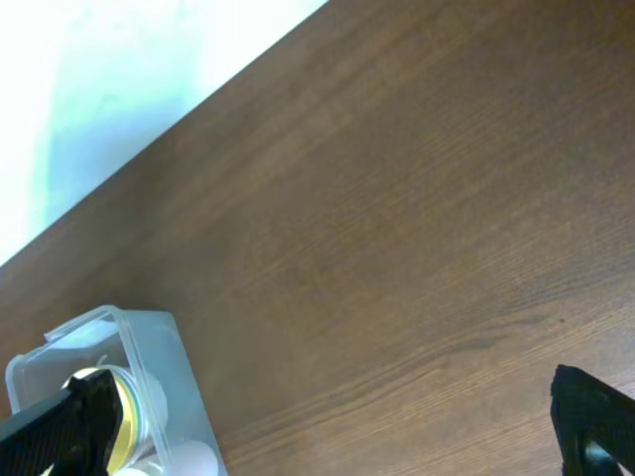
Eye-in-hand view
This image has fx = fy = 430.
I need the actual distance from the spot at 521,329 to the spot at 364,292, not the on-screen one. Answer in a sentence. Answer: The direct distance between the spot at 521,329 and the spot at 364,292 works out to 0.153 m.
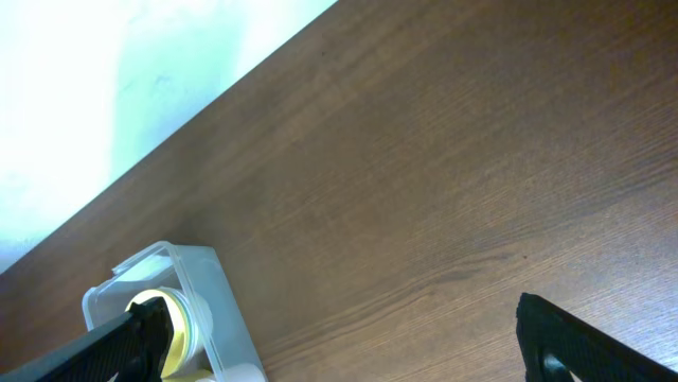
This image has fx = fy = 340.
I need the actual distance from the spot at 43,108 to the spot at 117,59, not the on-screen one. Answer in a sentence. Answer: The direct distance between the spot at 43,108 and the spot at 117,59 works out to 0.119 m.
